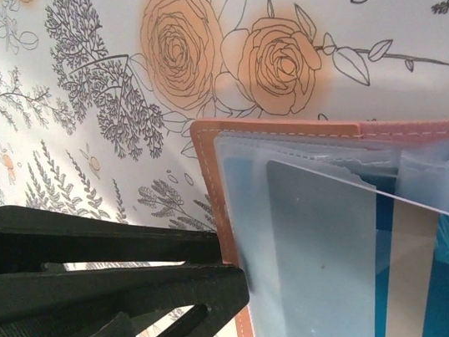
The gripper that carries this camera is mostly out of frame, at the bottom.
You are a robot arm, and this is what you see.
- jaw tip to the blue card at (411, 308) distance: 1.3 inches
